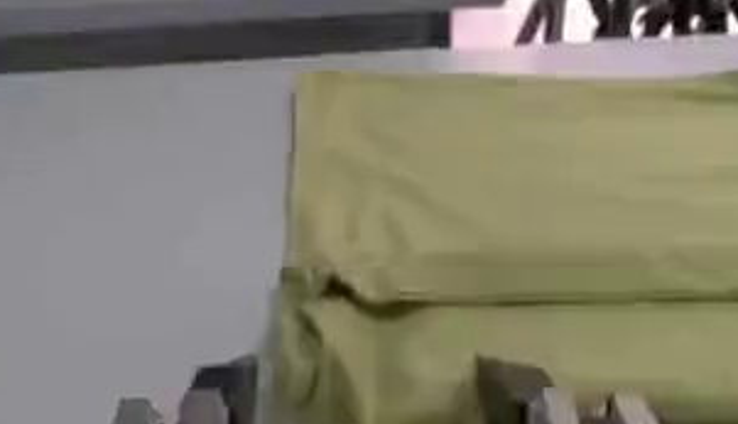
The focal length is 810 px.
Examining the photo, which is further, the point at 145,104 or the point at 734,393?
the point at 145,104

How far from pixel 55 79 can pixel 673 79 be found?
1.235 feet

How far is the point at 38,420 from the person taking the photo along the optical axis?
0.748 ft

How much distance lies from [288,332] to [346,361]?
2.5 cm

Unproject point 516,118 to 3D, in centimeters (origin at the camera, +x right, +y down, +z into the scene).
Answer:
(7.7, -4.9, 43.1)

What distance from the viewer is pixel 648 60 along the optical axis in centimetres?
53.1

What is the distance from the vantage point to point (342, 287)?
0.948 feet

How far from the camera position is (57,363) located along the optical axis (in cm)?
25.0

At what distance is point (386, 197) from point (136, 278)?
0.371 ft

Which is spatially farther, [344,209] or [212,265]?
[344,209]

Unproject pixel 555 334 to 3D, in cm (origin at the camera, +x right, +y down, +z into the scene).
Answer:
(6.0, 4.0, 26.9)

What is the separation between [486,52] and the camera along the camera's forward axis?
21.51 inches

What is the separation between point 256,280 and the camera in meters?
0.295

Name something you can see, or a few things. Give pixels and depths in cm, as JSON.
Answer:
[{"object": "T-shirt", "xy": [690, 214], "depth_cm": 34.1}]

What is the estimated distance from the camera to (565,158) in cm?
39.0

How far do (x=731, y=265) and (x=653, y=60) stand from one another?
0.261m

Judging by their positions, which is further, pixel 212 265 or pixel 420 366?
pixel 212 265

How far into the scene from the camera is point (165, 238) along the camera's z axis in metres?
0.320
